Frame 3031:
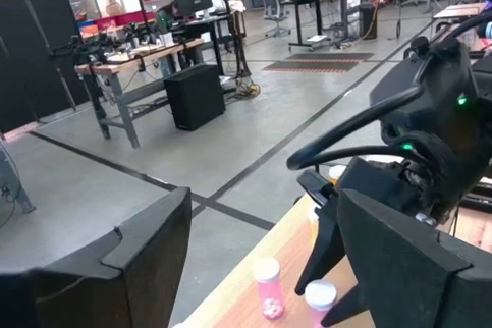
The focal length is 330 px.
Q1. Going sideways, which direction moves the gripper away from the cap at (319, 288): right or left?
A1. left

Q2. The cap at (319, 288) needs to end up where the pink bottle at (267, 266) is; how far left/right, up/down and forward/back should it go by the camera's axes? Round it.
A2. 0.04m to the left, 0.01m up, 0.04m forward

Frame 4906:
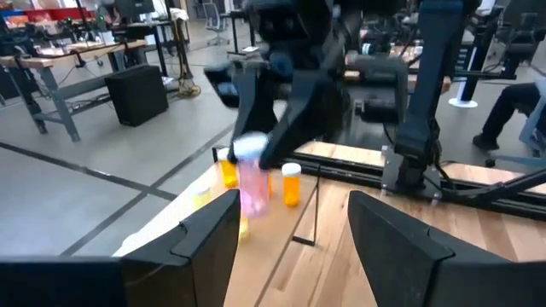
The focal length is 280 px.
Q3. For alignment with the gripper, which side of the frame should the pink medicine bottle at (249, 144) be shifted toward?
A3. right

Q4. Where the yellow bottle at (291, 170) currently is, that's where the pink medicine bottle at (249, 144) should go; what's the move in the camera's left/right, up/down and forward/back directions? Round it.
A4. 0.04m to the right, 0.03m down, 0.20m forward

